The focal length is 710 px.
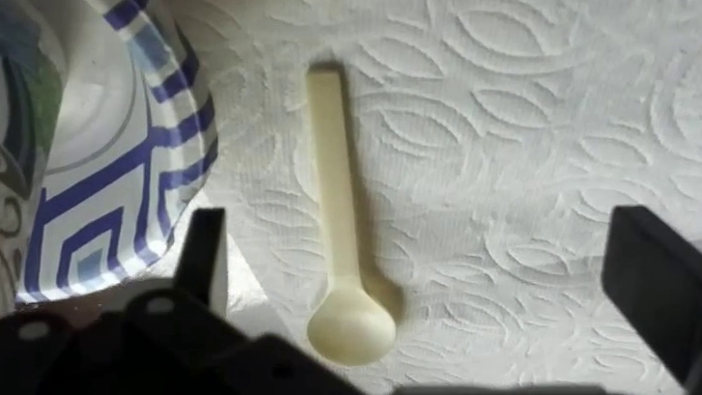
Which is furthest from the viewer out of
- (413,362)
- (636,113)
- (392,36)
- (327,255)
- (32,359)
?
(413,362)

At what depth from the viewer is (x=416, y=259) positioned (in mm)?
255

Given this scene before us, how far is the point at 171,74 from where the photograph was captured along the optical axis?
0.150 m

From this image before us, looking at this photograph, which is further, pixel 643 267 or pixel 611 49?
pixel 611 49

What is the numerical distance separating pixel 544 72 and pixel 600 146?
0.115ft

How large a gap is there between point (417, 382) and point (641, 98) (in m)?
0.170

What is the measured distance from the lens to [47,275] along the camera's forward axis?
210 mm

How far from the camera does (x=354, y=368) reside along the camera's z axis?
314 millimetres

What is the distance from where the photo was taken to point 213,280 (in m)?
0.129

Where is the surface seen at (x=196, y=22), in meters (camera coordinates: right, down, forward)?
(-0.040, -0.046, 0.180)

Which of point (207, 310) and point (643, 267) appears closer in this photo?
point (207, 310)

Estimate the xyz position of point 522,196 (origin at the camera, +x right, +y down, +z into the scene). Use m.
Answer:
(0.055, -0.001, 0.234)

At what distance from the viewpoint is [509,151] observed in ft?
0.708

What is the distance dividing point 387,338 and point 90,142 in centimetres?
13.8

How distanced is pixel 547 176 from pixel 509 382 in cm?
13.5

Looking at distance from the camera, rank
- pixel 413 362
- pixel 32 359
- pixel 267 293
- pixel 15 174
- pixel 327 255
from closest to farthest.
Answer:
1. pixel 32 359
2. pixel 15 174
3. pixel 327 255
4. pixel 267 293
5. pixel 413 362

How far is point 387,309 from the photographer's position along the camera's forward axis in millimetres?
276

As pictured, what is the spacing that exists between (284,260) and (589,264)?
10.7 centimetres

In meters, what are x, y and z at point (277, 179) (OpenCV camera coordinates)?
(-0.023, -0.006, 0.223)

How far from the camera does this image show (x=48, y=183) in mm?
216

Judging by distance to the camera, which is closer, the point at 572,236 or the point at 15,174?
the point at 15,174

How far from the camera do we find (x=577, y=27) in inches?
7.24

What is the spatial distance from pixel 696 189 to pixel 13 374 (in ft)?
0.679
